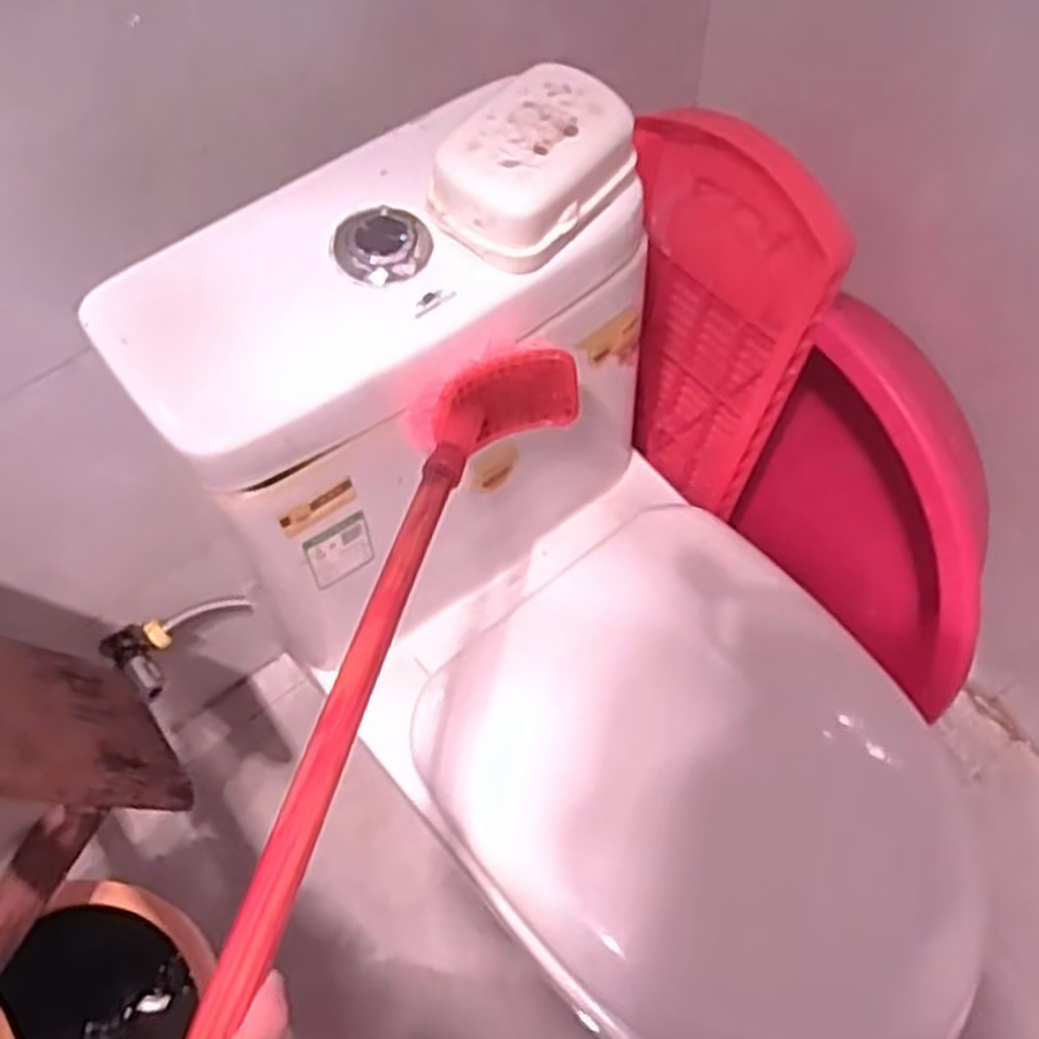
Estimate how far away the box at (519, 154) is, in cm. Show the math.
Edges: (452, 236), (610, 88)
True size ≈ 13.0 cm
Size in the image = √((610 − 452)² + (236 − 88)²) = 216 px
Focal length ≈ 960 px
Distance from the camera = focal length × true size ÷ size in the image = 960 × 13.0 ÷ 216 = 57.8 cm
